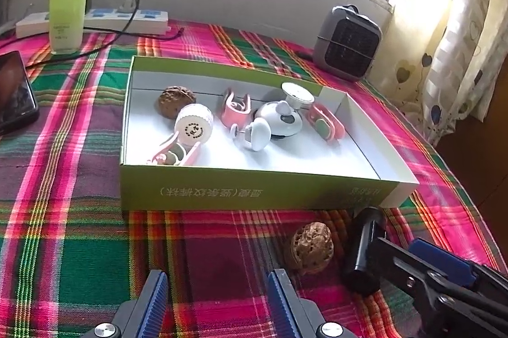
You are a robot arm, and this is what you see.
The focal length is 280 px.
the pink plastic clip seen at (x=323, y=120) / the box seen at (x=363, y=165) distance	6.1 cm
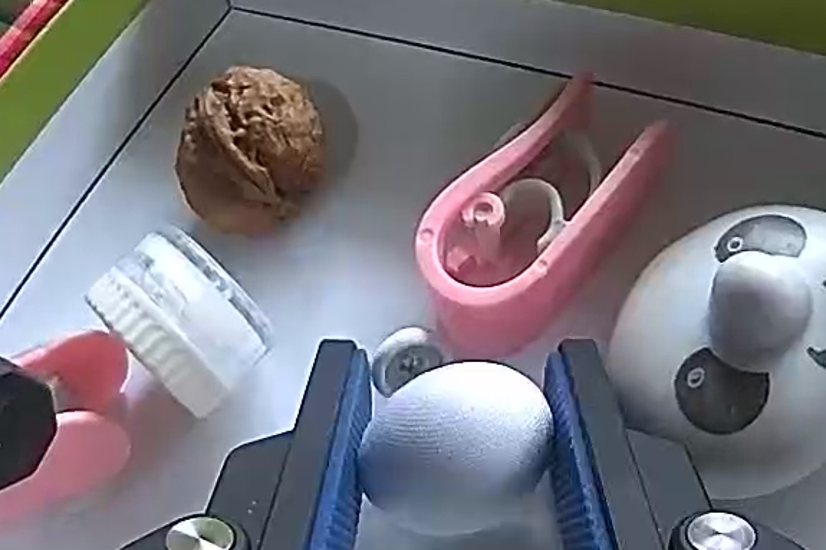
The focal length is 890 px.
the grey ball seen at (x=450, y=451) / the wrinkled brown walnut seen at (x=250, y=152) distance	6.4 cm
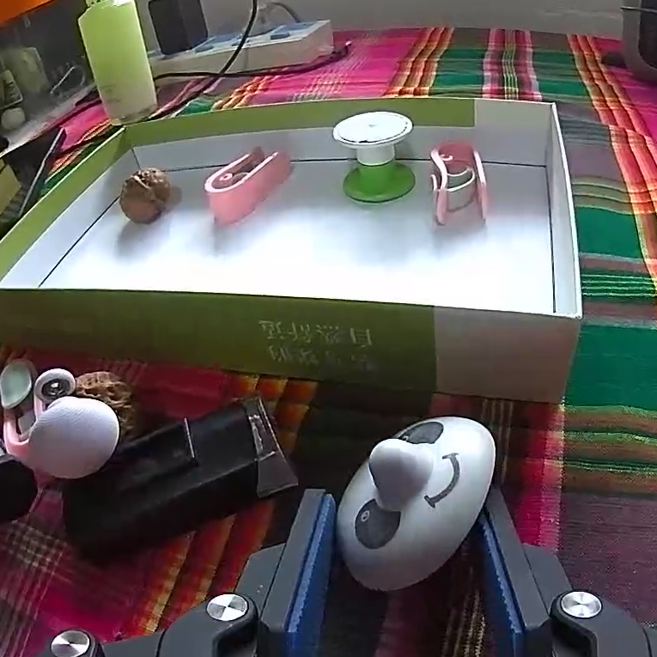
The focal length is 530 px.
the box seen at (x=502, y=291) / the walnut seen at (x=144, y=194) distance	17.6 cm
